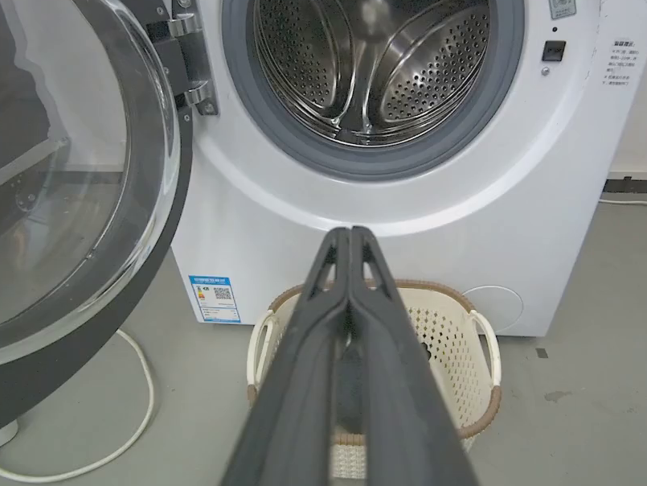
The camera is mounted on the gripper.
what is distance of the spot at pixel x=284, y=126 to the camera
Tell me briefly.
That's 50.3 cm.
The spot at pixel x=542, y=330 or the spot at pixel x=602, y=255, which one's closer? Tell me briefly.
That would be the spot at pixel x=542, y=330.
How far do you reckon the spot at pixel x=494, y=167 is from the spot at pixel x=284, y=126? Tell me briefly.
Roughly 27.7 cm in a straight line.
